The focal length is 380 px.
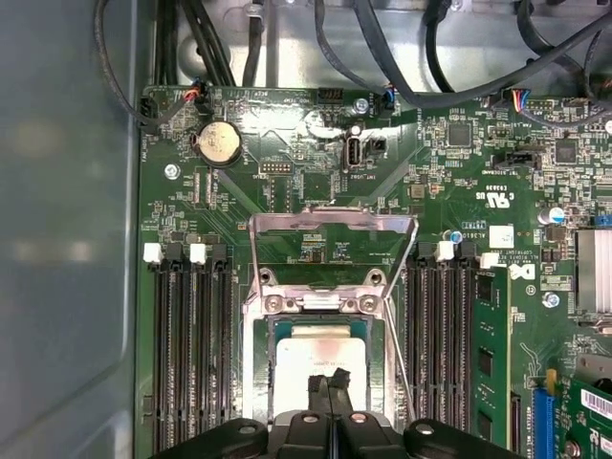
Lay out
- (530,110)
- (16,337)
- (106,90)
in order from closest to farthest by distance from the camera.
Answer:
(16,337)
(106,90)
(530,110)

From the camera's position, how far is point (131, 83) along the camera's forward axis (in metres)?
0.181

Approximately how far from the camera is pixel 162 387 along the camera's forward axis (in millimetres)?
184

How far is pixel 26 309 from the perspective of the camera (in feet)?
0.360

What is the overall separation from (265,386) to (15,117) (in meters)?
0.149

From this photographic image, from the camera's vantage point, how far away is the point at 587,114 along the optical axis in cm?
20.2

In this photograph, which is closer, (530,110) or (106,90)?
(106,90)

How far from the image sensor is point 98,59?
5.93 inches

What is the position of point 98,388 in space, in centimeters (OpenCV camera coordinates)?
(-8.5, 6.4, 15.5)

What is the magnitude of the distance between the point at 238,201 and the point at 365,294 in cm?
7.8

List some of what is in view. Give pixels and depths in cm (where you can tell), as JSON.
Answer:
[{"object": "load plate", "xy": [334, 223]}, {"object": "cpu", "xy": [316, 349], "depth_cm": 18.2}]

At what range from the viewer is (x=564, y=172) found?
7.86 inches

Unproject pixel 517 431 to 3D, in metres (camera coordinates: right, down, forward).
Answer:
(0.107, 0.099, 0.189)

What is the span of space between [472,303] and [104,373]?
17.3 cm

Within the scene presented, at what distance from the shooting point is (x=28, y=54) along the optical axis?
10.7 centimetres

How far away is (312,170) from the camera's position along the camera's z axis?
0.193m

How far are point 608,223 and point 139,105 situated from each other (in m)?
0.247
